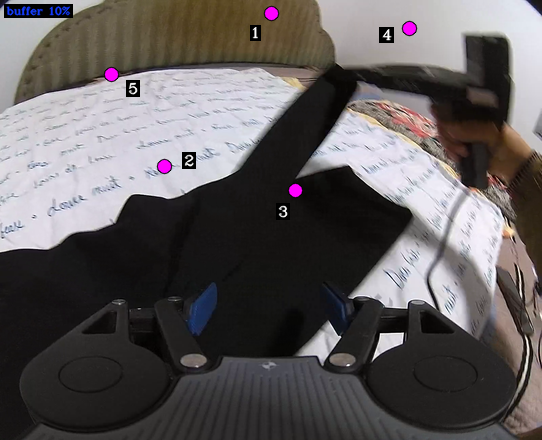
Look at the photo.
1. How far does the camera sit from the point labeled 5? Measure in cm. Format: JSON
{"value_cm": 75.1}
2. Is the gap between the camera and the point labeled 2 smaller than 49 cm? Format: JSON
{"value": true}
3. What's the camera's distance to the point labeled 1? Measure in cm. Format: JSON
{"value_cm": 103.5}
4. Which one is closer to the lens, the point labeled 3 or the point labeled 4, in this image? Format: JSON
{"value": "point labeled 3"}
